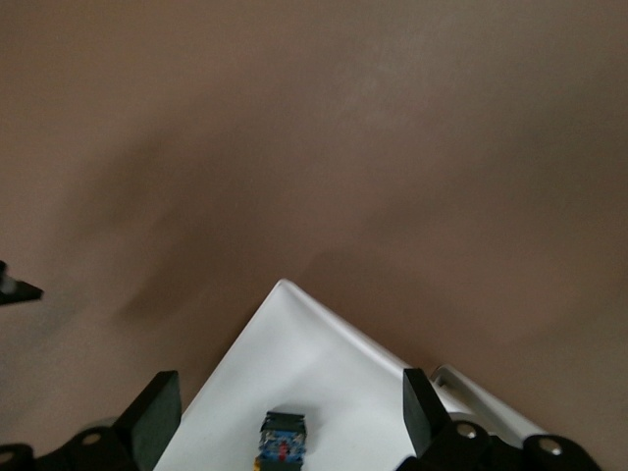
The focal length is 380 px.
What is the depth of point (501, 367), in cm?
40.1
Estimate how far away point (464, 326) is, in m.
0.395
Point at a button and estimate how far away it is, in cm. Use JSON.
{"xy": [284, 440], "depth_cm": 35.2}
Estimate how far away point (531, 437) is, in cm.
9.9
